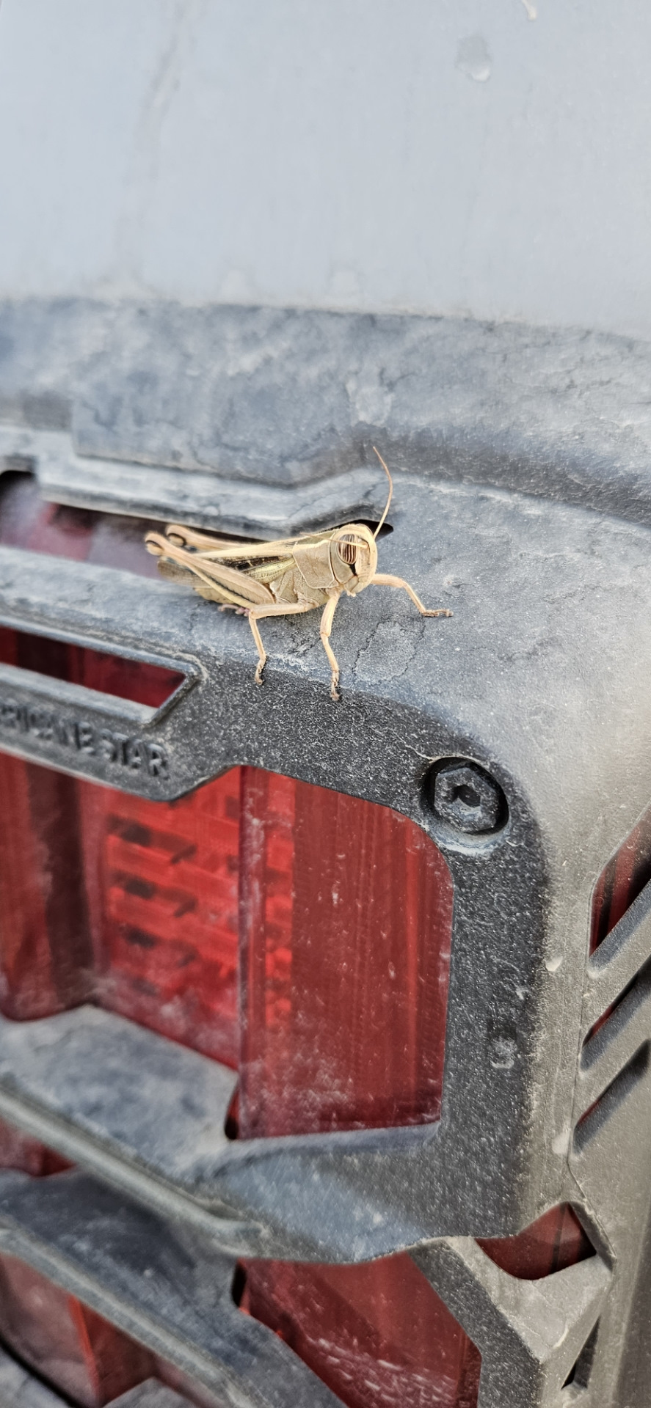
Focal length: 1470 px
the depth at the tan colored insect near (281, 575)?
254 mm.
